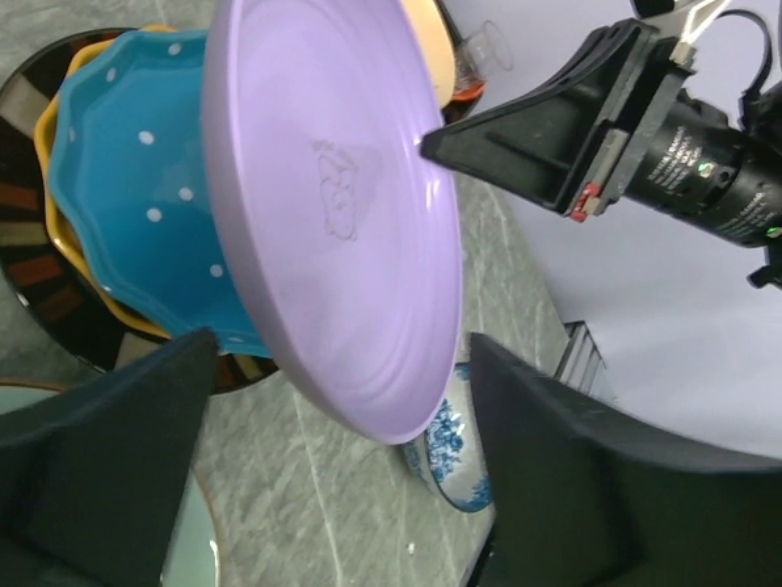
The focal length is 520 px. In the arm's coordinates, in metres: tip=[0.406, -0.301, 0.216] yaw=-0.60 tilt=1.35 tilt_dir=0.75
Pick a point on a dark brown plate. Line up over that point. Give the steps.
Dark brown plate: pixel (45, 282)
Spot straight below the gripper: (101, 406)
Error right in the image ~ -0.048 m
Error up in the image ~ 0.049 m
Image right, in the arm's axes = (cos(yaw), sin(yaw)) = (cos(-0.60), sin(-0.60)) = (0.825, -0.565)
Image up, in the arm's axes = (-sin(yaw), cos(yaw)) = (0.565, 0.825)
Move = error right * image right + error up * image up = -0.048 * (0.825, -0.565) + 0.049 * (0.565, 0.825) = (-0.012, 0.068) m
New position = tip + move = (0.406, -0.301) + (-0.012, 0.068) = (0.394, -0.233) m
Length of the move = sqrt((-0.012)**2 + 0.068**2) = 0.069 m
Lined up already (within 0.02 m)? 0.069 >= 0.02, so no
